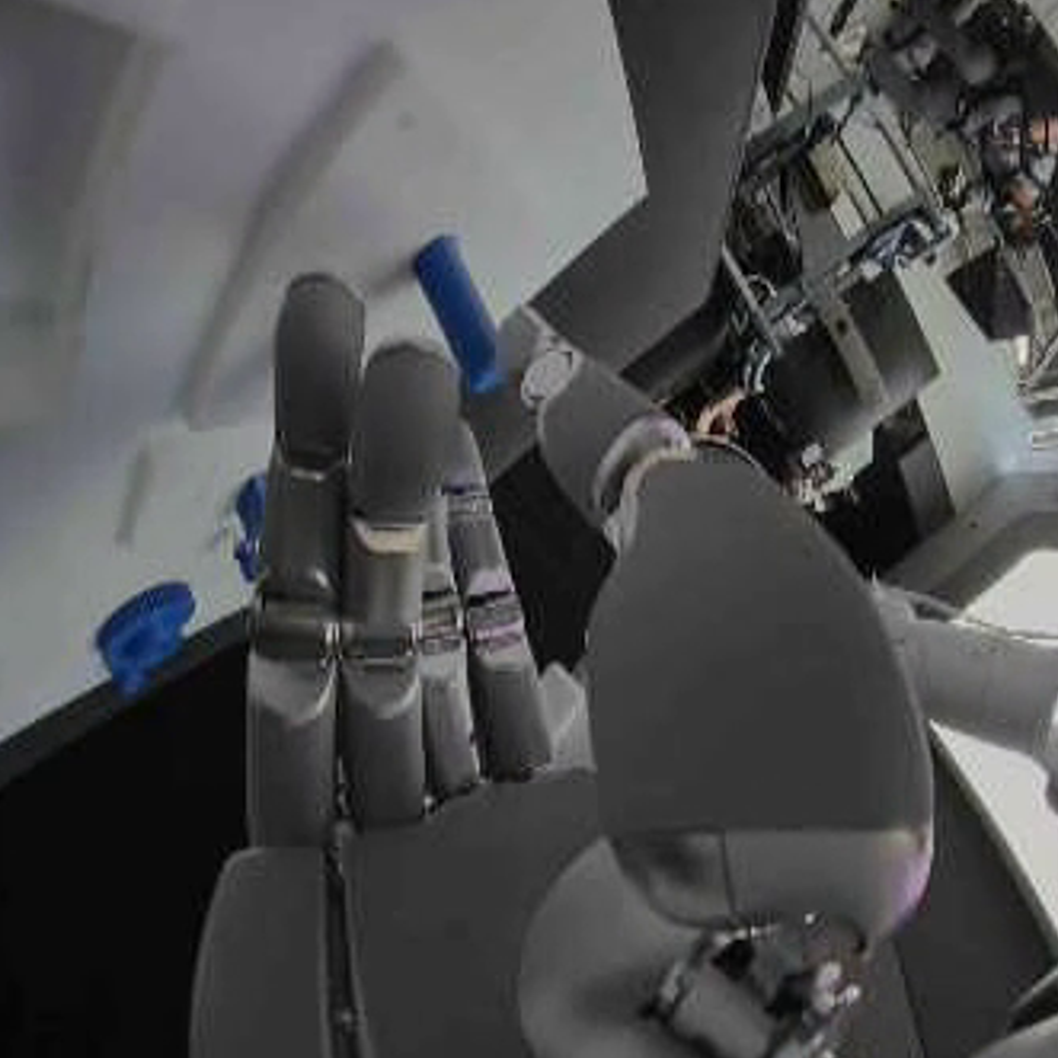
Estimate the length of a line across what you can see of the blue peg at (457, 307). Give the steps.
Real size ≈ 4.5 cm
Edge pixels: (429, 244), (493, 387)
Size in pixels = sqrt((493 - 429)^2 + (387 - 244)^2) = 157 px
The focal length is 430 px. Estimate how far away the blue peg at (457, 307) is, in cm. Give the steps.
Depth = focal length * real size / size in pixels = 430 * 4.5 / 157 = 12.3 cm
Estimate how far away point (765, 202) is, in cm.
104.3
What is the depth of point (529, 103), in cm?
10.3
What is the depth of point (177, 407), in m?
0.10
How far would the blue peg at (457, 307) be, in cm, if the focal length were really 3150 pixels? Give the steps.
Depth = focal length * real size / size in pixels = 3150 * 4.5 / 157 = 90.3 cm
